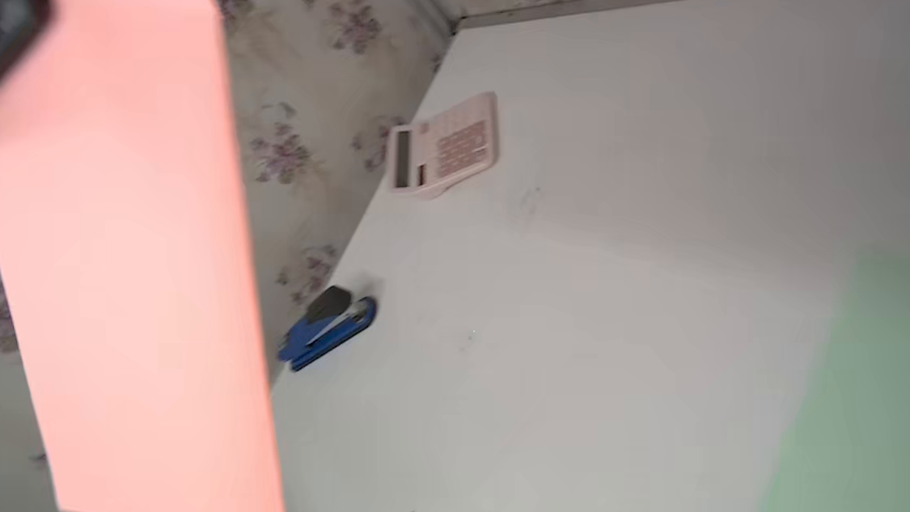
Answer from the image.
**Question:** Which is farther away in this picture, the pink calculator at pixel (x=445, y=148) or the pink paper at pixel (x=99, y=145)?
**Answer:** The pink calculator.

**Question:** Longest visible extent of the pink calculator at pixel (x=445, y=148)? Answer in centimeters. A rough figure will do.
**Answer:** Around 15 cm.

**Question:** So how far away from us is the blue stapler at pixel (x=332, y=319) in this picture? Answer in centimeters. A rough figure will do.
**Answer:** Around 67 cm.

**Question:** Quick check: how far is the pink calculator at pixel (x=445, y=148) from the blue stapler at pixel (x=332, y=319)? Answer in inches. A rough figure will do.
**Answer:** Around 10 in.

